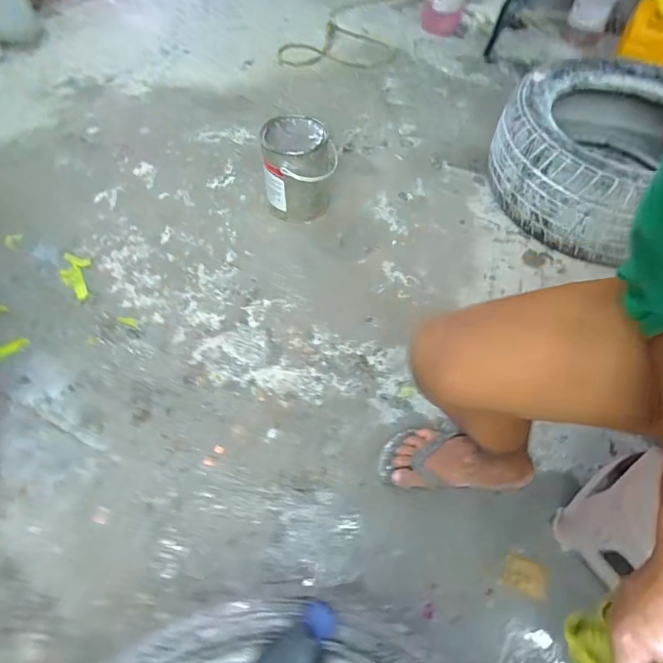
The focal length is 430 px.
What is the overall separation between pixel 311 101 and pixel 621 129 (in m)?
0.93

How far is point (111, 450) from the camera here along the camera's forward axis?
0.82m

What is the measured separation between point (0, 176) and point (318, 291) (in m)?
1.04

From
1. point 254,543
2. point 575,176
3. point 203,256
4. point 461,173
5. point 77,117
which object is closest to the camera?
point 254,543

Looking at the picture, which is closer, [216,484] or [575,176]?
[216,484]

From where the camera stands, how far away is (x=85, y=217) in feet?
3.79

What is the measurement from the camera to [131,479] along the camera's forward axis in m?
0.79

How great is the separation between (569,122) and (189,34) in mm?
1450

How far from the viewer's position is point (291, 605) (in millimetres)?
501

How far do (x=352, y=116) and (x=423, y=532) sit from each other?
4.037 ft

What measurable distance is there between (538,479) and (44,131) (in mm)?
1682

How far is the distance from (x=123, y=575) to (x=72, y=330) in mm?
518

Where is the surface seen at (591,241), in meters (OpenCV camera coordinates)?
(0.606, -0.210, 1.007)

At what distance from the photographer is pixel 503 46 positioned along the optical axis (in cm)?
169.8

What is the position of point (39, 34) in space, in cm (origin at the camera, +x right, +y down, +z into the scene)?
(-110.3, -112.3, 163.0)

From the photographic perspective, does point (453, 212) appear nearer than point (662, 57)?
Yes

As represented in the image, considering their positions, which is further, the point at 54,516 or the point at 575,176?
the point at 575,176

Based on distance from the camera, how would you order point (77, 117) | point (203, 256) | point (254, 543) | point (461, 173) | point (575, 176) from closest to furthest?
point (254, 543), point (575, 176), point (203, 256), point (461, 173), point (77, 117)

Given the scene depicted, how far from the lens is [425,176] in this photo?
48.78 inches

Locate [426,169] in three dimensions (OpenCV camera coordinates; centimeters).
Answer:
(27.6, -47.2, 125.5)

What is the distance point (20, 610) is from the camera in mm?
678

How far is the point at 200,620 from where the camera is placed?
1.609 feet

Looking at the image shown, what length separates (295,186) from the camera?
1036 mm
